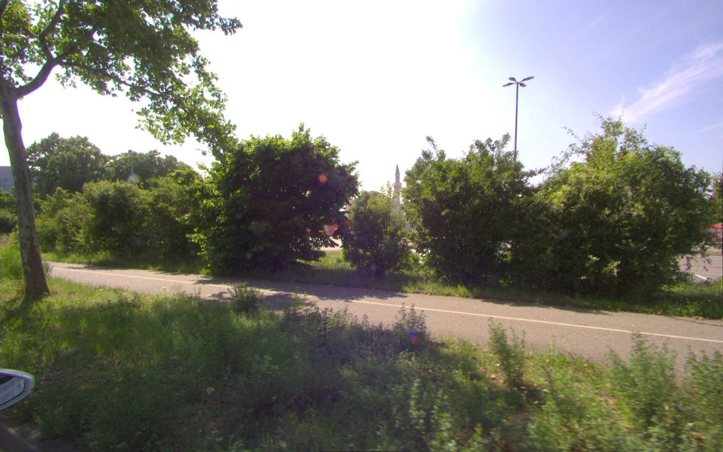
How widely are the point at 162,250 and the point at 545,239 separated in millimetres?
16625

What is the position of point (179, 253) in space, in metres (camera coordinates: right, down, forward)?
(-8.48, 0.92, 17.13)

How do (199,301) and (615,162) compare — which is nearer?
(199,301)

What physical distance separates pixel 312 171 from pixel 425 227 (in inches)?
179

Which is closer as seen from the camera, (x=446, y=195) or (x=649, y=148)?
(x=649, y=148)

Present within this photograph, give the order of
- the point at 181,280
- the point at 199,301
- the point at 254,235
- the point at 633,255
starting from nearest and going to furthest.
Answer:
the point at 199,301 → the point at 633,255 → the point at 181,280 → the point at 254,235

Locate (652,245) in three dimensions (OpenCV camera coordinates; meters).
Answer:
(6.06, 0.25, 7.71)

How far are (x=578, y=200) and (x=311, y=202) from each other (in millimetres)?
8762

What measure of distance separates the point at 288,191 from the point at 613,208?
10.5 meters

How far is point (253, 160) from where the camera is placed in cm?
1192

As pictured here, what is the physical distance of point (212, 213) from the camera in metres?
13.8

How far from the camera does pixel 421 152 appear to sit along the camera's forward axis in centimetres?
1091

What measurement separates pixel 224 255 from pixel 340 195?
4457 mm

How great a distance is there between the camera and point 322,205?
14.2m

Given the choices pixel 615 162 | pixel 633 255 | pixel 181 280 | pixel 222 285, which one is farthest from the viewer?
pixel 181 280

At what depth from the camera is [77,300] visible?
7.49 meters

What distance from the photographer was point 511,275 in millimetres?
10564

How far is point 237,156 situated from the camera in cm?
1355

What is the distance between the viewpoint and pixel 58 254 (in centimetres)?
2095

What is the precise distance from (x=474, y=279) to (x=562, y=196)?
3131 mm

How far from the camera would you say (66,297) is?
25.2ft

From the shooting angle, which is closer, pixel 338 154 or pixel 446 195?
pixel 446 195

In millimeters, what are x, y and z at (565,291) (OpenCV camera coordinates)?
(4761, 1320, 8633)
